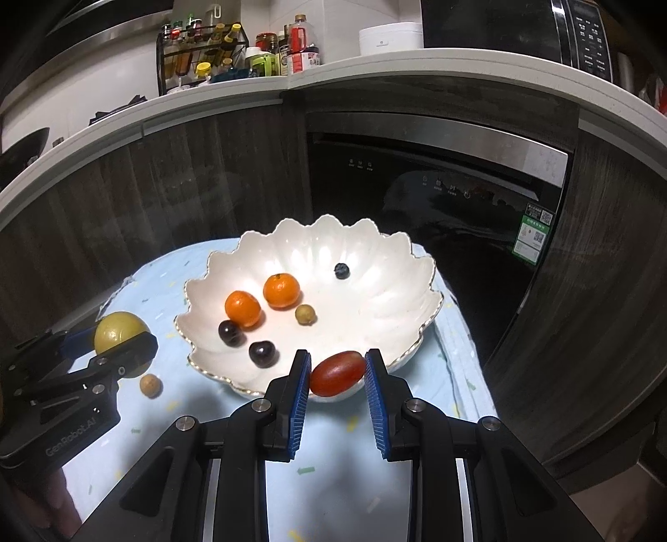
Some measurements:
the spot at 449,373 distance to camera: 0.229 metres.
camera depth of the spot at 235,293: 0.279 metres.
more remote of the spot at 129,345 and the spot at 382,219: The spot at 382,219.
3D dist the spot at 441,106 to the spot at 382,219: 0.273 metres.
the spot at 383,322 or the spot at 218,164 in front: The spot at 383,322.
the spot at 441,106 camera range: 0.293 metres.
